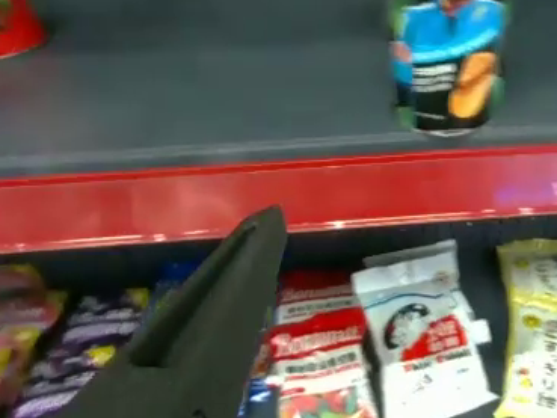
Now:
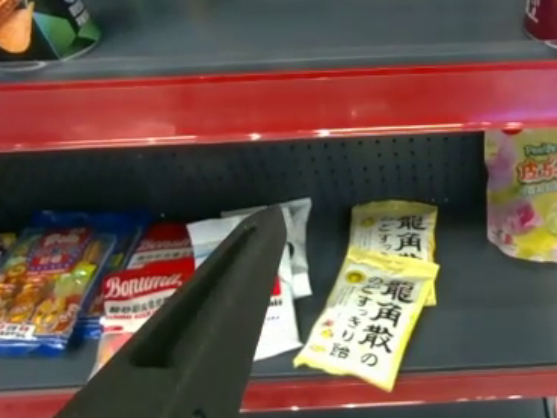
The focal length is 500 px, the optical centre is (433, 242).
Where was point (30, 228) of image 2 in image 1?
[163, 281]
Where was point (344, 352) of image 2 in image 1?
[552, 401]
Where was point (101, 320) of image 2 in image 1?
[271, 381]
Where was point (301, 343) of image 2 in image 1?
[495, 394]
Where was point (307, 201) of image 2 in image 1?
[452, 243]
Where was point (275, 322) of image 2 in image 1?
[466, 374]
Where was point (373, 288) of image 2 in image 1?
[556, 332]
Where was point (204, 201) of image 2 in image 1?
[343, 246]
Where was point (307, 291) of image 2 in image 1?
[485, 338]
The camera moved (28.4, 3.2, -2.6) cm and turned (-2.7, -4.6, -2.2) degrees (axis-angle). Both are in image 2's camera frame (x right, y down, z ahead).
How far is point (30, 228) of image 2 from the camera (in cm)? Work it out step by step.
In image 1: (163, 281)
Lens distortion: small
With the camera's turn undone = (163, 281) rotated by (2.7, 4.6, 2.2) degrees = (212, 247)
Shift in x = 212 − 30 = 182 px
Pixels from centre = 212 − 433 = -221 px
Depth = (focal length × move right − pixels from centre × move ahead) ÷ shift = (500 × 28.4 − (-221) × (-2.6)) ÷ 182 = (14200 − 574.6) ÷ 182 = 13625.4 ÷ 182 = 74.9 cm
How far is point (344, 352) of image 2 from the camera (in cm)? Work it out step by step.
In image 1: (552, 401)
Lens distortion: small
With the camera's turn undone = (552, 401) rotated by (2.7, 4.6, 2.2) degrees = (587, 384)
Shift in x = 587 − 344 = 243 px
Pixels from centre = 587 − 433 = 154 px
Depth = (focal length × move right − pixels from centre × move ahead) ÷ shift = (500 × 28.4 − 154 × (-2.6)) ÷ 243 = (14200 − (-400.4)) ÷ 243 = 14600.4 ÷ 243 = 60.1 cm
